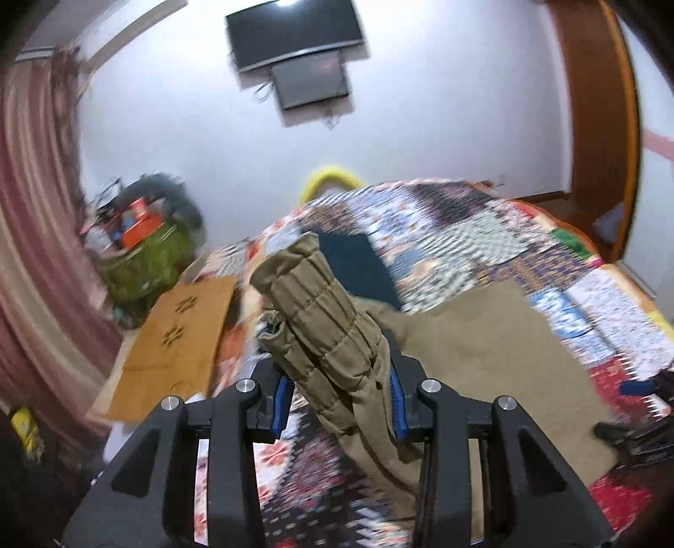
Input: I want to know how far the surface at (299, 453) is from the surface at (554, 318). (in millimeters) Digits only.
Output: 436
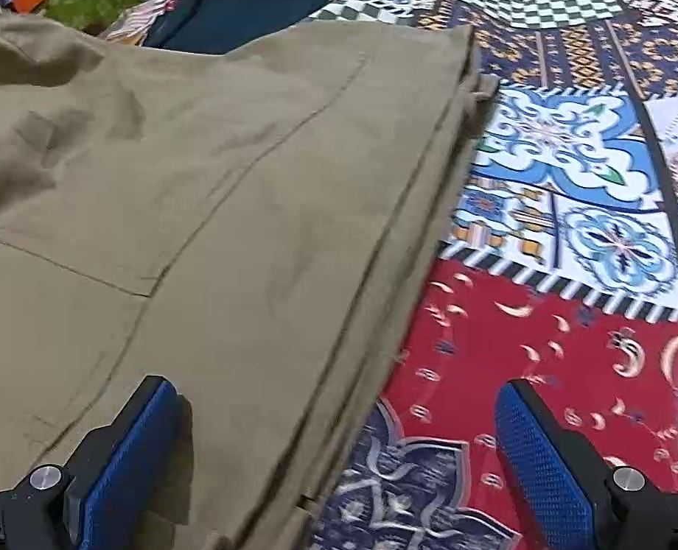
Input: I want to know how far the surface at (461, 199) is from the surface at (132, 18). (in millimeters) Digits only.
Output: 1121
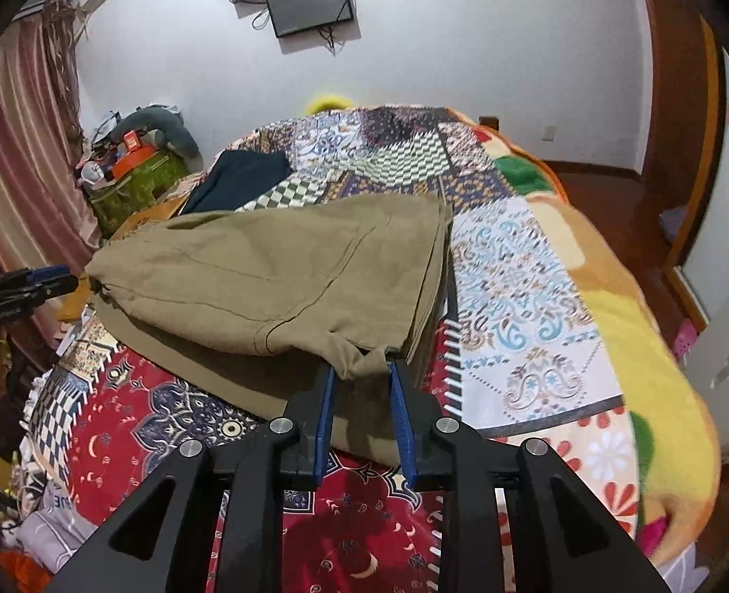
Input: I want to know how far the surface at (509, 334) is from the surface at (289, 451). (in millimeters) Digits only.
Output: 169
